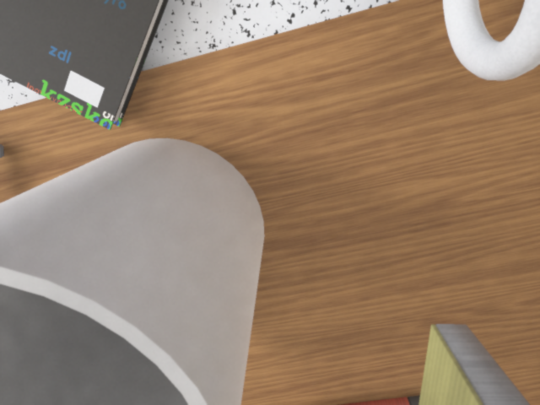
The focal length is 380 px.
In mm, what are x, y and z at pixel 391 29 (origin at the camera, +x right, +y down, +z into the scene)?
(45, -65, 141)

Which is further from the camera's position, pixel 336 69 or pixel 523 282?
pixel 523 282

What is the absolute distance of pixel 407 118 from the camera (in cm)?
15.2

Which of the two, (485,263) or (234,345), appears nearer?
(234,345)

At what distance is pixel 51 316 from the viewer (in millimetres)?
141

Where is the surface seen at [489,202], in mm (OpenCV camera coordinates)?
(94, 0, 161)

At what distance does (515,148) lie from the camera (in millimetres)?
153

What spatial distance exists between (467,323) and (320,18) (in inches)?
6.05

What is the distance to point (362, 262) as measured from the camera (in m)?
0.173

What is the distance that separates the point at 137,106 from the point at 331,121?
0.079 metres

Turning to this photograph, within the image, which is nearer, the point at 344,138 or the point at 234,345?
the point at 234,345

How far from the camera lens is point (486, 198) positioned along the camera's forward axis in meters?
0.161

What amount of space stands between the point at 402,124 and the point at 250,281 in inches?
3.53

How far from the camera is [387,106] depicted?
0.150 metres

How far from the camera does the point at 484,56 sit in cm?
10.1

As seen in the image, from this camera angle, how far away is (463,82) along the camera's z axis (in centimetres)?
14.6

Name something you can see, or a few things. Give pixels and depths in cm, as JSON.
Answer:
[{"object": "mug", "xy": [136, 274], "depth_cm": 6.8}]

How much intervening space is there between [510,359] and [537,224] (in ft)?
0.235
